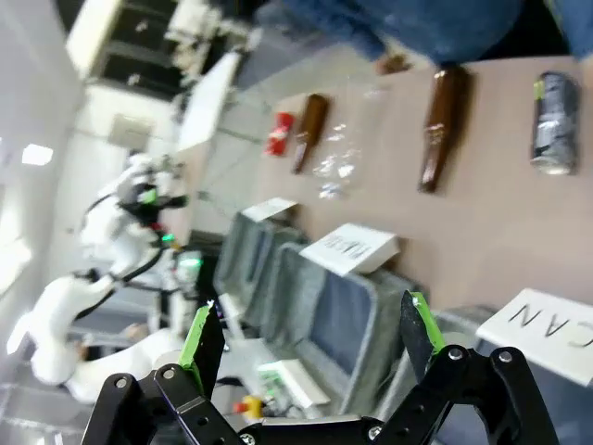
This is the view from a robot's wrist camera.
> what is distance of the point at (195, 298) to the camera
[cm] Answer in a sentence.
The camera is separated from the point at (195, 298) by 197.2 cm.
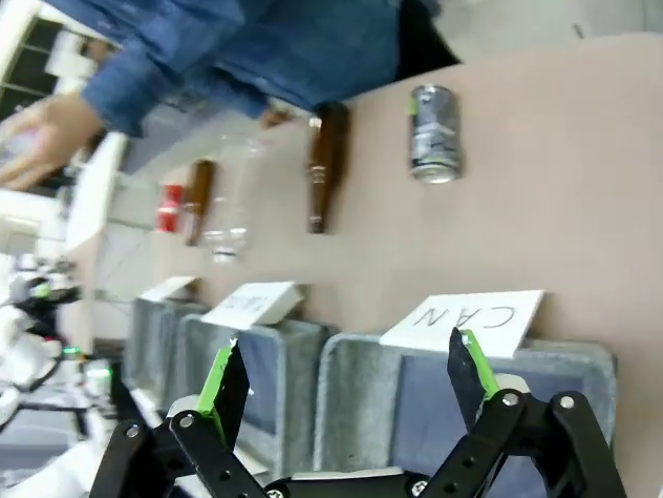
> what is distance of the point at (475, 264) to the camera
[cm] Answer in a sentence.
The camera is separated from the point at (475, 264) by 39.8 cm.
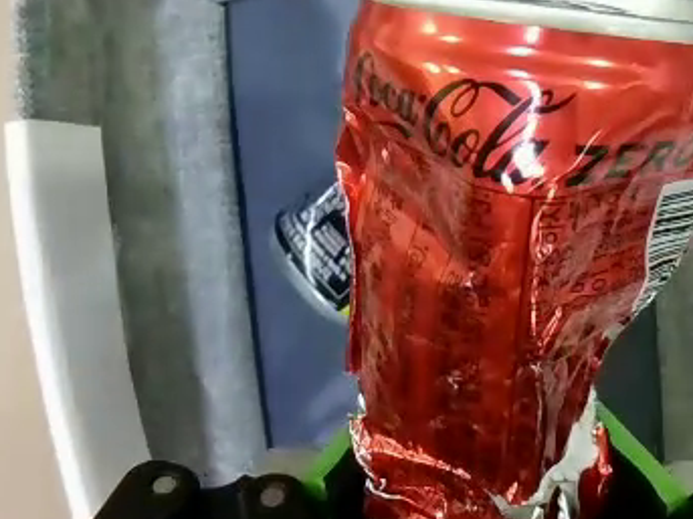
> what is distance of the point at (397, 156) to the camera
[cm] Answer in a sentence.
The camera is separated from the point at (397, 156) by 9.1 cm.
